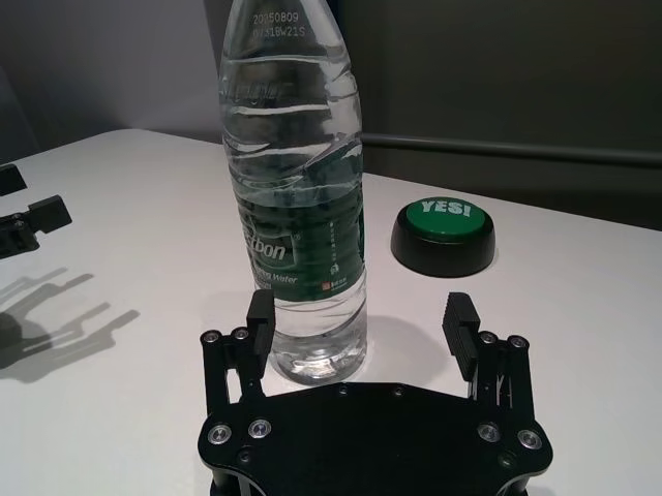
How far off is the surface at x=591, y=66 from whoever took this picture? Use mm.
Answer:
About 710 mm.
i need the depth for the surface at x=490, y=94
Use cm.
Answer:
80.0 cm or so.
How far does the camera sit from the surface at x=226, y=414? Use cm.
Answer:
It's about 10.6 cm away.
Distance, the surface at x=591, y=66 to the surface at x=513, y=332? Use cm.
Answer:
They're about 67.0 cm apart.
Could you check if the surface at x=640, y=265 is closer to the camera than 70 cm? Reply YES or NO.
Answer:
YES
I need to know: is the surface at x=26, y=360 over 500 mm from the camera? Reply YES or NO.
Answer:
NO
